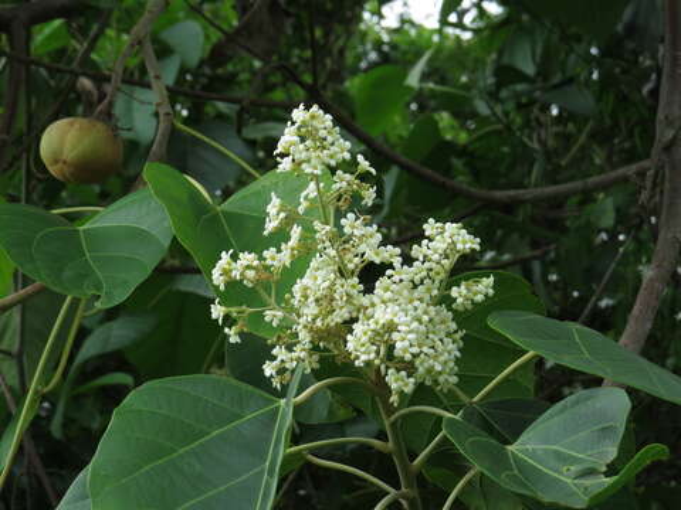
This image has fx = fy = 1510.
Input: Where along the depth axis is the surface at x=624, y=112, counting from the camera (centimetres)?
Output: 145.3 centimetres.
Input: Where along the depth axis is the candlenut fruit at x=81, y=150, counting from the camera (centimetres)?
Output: 96.4 centimetres.
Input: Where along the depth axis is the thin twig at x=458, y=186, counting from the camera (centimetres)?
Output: 120.7 centimetres.
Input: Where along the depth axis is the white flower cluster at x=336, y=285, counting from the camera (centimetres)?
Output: 74.6 centimetres.
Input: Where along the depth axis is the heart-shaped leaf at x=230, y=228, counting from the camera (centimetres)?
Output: 88.5 centimetres.
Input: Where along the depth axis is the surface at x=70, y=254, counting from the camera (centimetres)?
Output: 85.0 centimetres.
